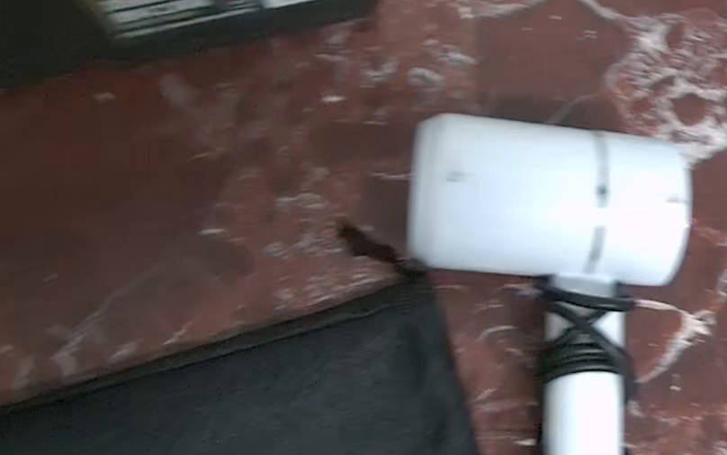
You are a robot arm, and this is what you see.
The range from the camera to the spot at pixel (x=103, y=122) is 33 cm.
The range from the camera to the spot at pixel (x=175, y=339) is 31 cm.
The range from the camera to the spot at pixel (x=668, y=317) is 29 cm.
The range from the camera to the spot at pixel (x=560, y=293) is 25 cm.
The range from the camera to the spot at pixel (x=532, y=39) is 33 cm.
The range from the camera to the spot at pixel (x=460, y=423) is 28 cm.
